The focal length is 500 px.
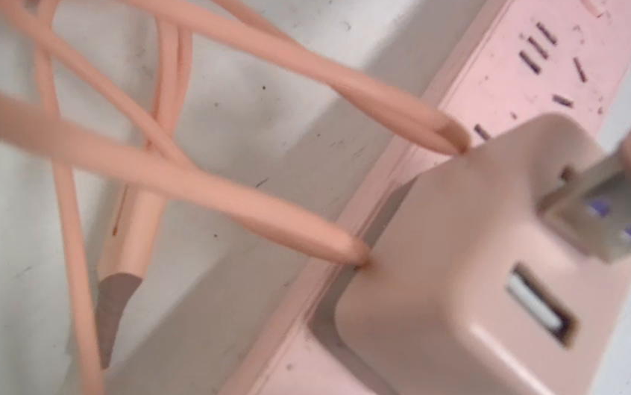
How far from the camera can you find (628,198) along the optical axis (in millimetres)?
69

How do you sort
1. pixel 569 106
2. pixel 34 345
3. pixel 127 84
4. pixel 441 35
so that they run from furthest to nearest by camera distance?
pixel 441 35 → pixel 569 106 → pixel 127 84 → pixel 34 345

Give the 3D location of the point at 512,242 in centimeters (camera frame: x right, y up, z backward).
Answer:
(2.7, -0.6, -7.3)

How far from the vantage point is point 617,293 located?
78 millimetres

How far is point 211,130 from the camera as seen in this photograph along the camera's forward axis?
0.134 m

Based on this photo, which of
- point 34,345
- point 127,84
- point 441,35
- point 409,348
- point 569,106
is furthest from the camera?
point 441,35

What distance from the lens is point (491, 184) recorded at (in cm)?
8.0

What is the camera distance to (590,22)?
0.166 m

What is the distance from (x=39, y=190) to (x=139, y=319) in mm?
37

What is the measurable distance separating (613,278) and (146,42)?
0.377 ft

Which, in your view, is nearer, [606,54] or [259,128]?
[259,128]

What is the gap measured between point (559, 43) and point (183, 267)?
0.408 ft

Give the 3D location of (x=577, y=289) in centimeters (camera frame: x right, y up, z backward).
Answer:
(3.7, -1.2, -7.5)

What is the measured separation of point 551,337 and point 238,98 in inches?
3.82

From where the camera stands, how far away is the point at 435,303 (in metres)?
0.071

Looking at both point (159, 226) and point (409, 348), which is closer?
point (409, 348)

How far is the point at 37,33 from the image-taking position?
118 millimetres

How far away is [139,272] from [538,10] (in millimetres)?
133

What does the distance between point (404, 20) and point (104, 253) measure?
118 mm

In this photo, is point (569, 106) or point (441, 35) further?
point (441, 35)

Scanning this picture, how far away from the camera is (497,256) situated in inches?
2.81

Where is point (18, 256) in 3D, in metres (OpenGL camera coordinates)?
(-0.067, -0.012, -0.107)

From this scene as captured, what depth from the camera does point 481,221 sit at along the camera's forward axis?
75mm
